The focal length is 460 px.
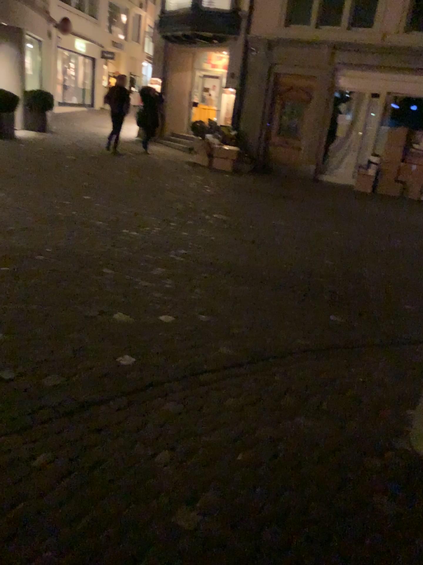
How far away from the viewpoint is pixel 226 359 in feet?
9.25

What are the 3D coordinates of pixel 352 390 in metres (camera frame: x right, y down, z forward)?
(0.81, 0.65, 2.64)

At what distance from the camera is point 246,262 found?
4703 mm

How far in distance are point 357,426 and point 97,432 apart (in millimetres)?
1255

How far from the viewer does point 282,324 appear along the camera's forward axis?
342 cm

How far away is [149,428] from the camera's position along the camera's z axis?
212 cm

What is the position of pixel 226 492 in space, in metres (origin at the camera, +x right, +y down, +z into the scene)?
(0.06, 0.84, 1.81)

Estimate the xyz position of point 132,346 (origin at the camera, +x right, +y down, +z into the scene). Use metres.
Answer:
(-0.47, 0.42, 2.80)

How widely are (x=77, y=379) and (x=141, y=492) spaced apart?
835mm

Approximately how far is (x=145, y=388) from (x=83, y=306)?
102 cm

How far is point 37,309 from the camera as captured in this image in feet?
10.1

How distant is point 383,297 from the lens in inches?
168

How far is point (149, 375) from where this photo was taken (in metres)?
2.54

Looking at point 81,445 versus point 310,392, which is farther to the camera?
point 310,392

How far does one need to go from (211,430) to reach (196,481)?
1.11 ft

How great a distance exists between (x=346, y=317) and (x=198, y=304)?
119 centimetres

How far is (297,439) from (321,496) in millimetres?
340

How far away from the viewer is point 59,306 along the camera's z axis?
10.3 feet

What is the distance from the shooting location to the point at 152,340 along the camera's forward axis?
2.91m
